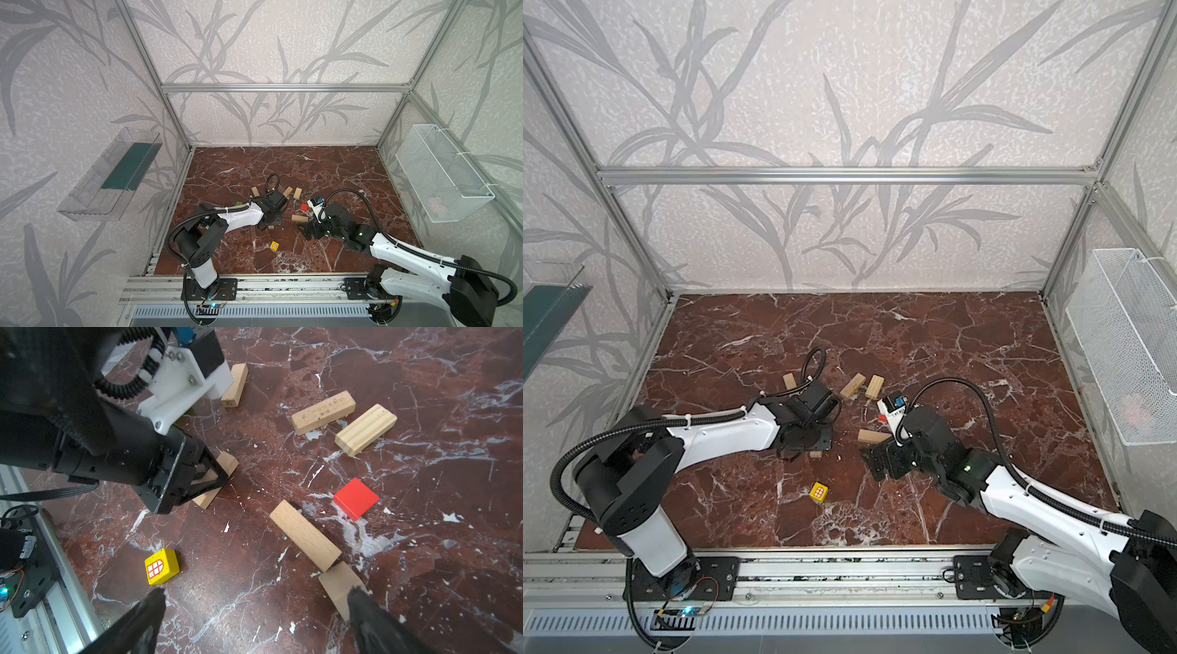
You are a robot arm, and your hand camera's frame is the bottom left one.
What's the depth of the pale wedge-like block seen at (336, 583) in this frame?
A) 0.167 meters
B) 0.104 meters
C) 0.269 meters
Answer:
A
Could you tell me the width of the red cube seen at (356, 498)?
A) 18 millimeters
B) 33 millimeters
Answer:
B
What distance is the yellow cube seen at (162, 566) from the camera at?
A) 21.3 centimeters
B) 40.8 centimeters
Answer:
A
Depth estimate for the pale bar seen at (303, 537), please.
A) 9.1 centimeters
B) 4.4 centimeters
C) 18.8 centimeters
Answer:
C
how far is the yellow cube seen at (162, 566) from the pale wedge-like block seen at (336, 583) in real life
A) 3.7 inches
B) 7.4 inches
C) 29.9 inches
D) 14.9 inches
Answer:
B
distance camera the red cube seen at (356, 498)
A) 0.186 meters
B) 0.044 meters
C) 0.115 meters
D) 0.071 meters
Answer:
A
